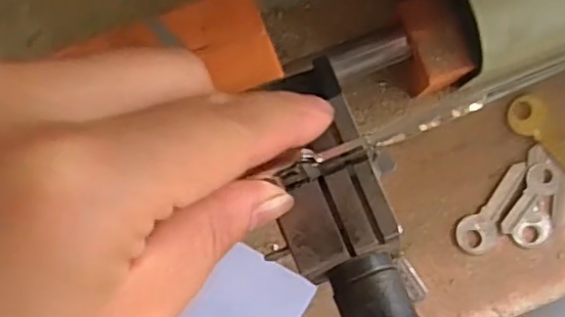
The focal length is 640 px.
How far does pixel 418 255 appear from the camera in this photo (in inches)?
11.88

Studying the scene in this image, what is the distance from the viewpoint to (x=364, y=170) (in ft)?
0.585

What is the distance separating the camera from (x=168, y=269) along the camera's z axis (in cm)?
14.4

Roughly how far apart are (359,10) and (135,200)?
0.544 feet

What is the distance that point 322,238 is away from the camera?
0.174 metres

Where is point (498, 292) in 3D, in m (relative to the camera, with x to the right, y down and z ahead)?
(0.107, 0.067, 0.299)

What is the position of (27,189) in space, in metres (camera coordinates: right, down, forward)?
(-0.037, 0.005, 0.106)

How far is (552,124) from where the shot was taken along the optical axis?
0.297 metres

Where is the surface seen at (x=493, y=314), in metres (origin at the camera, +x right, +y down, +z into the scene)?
(0.104, 0.077, 0.299)

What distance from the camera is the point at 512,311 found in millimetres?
299

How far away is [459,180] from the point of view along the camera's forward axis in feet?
0.991

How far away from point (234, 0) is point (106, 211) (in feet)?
0.357

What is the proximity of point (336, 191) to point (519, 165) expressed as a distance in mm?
158

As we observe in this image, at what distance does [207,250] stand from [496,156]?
19.2 cm

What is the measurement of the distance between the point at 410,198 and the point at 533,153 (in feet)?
0.214

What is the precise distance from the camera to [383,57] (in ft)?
0.732

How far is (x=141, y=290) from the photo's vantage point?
0.137 meters

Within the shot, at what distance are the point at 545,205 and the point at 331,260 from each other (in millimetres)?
169
